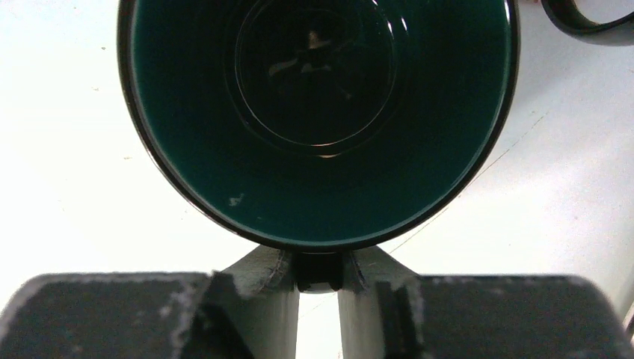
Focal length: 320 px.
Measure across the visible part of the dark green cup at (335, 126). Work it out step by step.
True size ≈ 9.9 cm
Edge pixels: (136, 126), (502, 126)
Apparent size = 502 - 136 = 366 px
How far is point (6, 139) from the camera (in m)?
0.159
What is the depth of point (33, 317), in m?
0.031
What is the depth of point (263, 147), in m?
0.139
